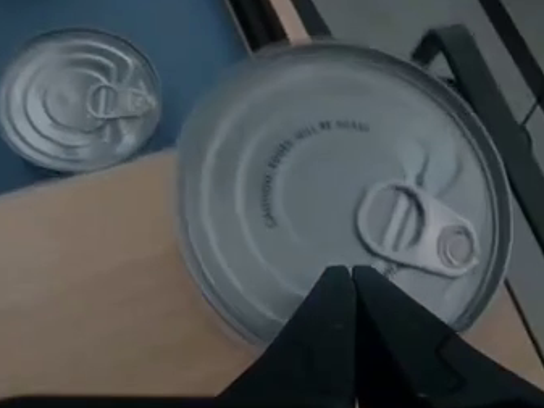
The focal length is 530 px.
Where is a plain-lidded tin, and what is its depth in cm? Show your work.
Location: (341, 170)
Edge pixels: (177, 200), (506, 178)
Size in pixels = √((506 − 177)² + (200 − 178)²) = 330 px
True size ≈ 8.4 cm
Depth = focal length × true size / size in pixels = 530 × 8.4 / 330 = 13.5 cm
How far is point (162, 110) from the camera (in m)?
0.31
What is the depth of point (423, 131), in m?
0.14
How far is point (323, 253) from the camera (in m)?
0.12
